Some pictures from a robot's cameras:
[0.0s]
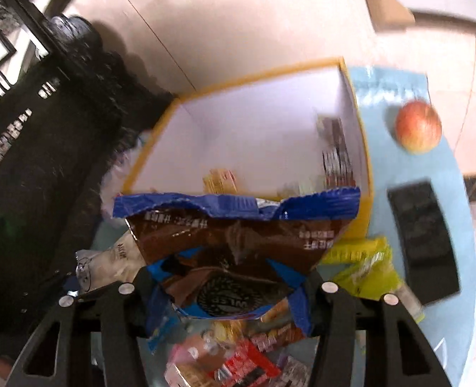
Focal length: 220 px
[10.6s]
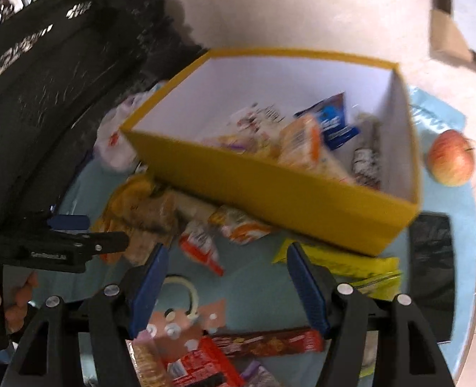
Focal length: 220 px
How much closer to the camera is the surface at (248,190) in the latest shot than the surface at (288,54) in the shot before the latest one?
20.1 centimetres.

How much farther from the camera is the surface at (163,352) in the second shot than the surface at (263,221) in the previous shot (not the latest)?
12.2 centimetres.

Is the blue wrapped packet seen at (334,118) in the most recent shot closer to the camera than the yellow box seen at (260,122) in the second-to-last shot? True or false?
True.

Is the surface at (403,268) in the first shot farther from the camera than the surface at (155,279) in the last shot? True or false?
True.

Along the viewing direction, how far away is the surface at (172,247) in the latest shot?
26.8 centimetres.

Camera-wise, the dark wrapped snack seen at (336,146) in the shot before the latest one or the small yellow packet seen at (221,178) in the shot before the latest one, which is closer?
The dark wrapped snack.

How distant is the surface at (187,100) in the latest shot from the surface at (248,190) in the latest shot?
22.5 centimetres.

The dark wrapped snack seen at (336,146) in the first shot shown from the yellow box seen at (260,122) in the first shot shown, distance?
17.2 centimetres.

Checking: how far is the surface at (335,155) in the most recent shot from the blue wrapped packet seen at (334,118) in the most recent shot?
4.8 centimetres.

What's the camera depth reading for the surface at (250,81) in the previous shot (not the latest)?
32.4 centimetres.

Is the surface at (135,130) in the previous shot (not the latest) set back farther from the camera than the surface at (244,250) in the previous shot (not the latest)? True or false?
True.

